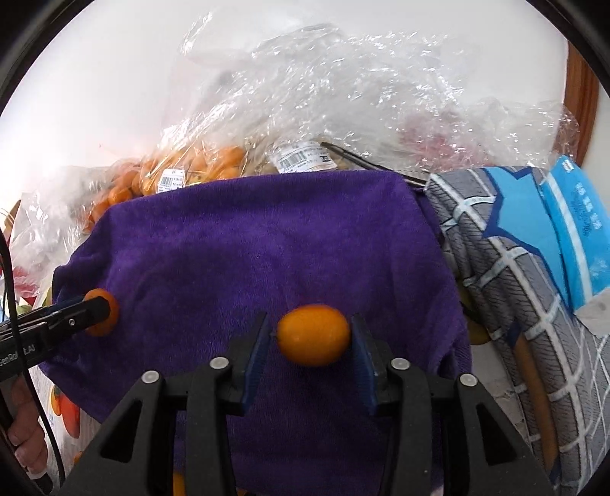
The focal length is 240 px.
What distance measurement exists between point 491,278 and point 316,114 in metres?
0.225

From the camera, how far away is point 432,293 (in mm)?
109

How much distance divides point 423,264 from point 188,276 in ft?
0.557

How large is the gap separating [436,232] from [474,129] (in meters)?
0.185

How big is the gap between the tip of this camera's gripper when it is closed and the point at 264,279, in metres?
0.051

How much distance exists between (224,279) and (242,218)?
0.062 meters

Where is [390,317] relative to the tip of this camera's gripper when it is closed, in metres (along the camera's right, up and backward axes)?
(0.048, 0.002, -0.004)

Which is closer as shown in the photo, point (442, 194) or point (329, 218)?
point (442, 194)

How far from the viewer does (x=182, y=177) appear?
0.730 ft

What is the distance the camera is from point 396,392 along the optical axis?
0.217ft

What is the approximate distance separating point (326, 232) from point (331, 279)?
4.1 centimetres

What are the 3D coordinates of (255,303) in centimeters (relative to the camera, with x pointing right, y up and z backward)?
(-3.6, -2.9, -15.1)

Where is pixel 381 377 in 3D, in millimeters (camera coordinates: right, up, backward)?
(25, -41, -71)

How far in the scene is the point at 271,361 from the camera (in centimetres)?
12.6

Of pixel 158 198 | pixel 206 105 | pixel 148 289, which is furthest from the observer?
pixel 206 105

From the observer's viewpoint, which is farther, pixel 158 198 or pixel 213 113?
pixel 213 113

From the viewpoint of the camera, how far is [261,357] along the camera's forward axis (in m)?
0.090

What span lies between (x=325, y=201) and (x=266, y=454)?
181 mm

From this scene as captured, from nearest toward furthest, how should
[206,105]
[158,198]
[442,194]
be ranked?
1. [442,194]
2. [158,198]
3. [206,105]

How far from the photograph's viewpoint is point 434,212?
0.150 meters

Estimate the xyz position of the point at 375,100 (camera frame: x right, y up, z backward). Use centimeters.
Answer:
(7.5, 18.1, -21.5)

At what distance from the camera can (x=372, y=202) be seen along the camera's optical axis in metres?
0.172

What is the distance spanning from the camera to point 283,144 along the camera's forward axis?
20.8 cm

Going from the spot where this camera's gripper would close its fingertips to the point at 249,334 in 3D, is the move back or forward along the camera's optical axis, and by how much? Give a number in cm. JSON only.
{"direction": "back", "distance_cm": 3.4}

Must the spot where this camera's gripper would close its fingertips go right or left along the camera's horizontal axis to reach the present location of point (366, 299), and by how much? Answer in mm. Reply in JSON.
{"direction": "right", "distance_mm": 35}

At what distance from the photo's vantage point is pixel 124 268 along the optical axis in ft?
0.609

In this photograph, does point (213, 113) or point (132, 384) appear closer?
point (132, 384)
